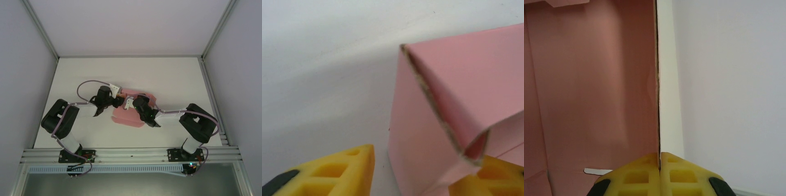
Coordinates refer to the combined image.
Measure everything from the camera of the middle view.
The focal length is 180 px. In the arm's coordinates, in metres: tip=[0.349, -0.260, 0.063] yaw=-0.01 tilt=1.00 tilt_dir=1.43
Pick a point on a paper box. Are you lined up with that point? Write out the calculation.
Paper box: at (481, 73)
Where the gripper would land if lowered vertically: (410, 153)
Gap right in the picture ≈ 0.012 m
Gap up in the picture ≈ 0.016 m
Picture right, in the arm's axes = (cos(yaw), sin(yaw)) = (cos(-0.01), sin(-0.01)) = (1.000, -0.010)
Picture up, in the arm's axes = (-sin(yaw), cos(yaw)) = (0.010, 1.000)
Move = gap right · picture right + gap up · picture up = 0.012 · (1.000, -0.010) + 0.016 · (0.010, 1.000) = (0.012, 0.016) m
Target = tip + move = (0.349, -0.260) + (0.012, 0.016) = (0.361, -0.244) m
Length of the move = √(0.012² + 0.016²) = 0.02000 m
Lined up (within 0.02 m)? 0.02000 ≥ 0.02, so no
